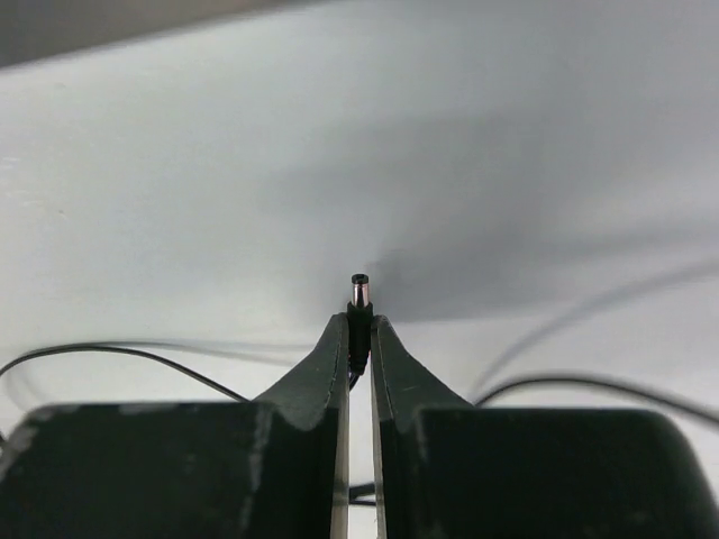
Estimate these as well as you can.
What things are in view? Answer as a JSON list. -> ["gripper fingers", "barrel plug", "black cable", "pale work surface"]
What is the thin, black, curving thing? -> It is a cable.
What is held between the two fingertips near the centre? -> A barrel connector plug
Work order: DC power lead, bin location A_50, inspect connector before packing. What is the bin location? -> A_50
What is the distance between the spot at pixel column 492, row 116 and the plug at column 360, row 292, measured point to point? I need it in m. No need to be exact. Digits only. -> 0.06
